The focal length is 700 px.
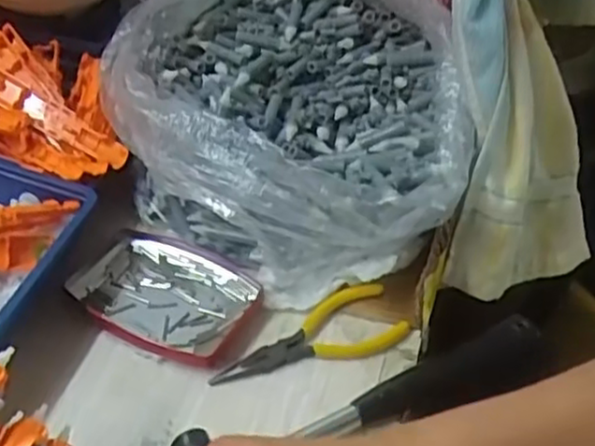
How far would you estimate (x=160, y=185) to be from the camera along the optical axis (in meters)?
0.492

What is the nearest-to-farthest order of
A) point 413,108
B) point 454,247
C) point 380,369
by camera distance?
point 380,369, point 454,247, point 413,108

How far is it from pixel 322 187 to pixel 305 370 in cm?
11.6

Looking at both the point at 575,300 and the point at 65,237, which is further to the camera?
the point at 575,300

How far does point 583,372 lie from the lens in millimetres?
323

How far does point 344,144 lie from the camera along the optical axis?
20.90 inches

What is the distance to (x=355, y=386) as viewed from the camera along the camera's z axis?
43.2 cm

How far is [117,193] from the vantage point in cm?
51.6

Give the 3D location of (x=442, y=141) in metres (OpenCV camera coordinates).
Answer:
(0.098, -0.055, 0.471)

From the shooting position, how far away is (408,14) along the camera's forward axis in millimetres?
553

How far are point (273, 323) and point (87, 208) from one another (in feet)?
0.484

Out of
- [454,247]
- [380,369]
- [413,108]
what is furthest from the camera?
[413,108]

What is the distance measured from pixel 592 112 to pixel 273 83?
44.8 centimetres

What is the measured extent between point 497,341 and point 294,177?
165 millimetres

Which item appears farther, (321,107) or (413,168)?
(321,107)

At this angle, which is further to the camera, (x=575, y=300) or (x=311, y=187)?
(x=575, y=300)

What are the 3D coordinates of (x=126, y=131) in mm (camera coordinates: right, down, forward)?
(-120, -65, 494)

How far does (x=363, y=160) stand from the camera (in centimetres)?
50.6

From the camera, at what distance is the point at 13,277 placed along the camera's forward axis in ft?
1.517

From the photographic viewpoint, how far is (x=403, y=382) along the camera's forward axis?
0.419 meters

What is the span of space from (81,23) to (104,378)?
32.8 cm

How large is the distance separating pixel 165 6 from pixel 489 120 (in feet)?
0.898

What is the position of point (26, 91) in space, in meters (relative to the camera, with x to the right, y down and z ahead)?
(-0.199, -0.097, 0.516)
